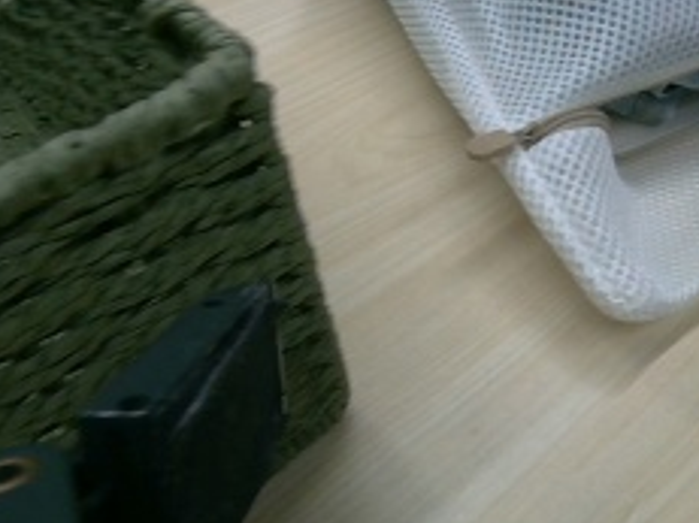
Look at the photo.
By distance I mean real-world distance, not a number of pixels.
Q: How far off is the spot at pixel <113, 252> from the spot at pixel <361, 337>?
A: The distance is about 0.113 meters.
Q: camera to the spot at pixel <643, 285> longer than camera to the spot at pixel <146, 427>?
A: Yep.
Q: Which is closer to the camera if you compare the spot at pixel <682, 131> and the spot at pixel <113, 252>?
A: The spot at pixel <113, 252>.
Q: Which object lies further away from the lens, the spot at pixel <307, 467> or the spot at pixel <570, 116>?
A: Probably the spot at pixel <570, 116>.
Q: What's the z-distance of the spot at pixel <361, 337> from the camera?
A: I'd estimate 0.222 meters.
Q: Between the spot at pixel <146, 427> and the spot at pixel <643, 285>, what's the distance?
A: Looks like 0.185 meters.
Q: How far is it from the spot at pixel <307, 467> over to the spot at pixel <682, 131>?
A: Approximately 0.208 meters.
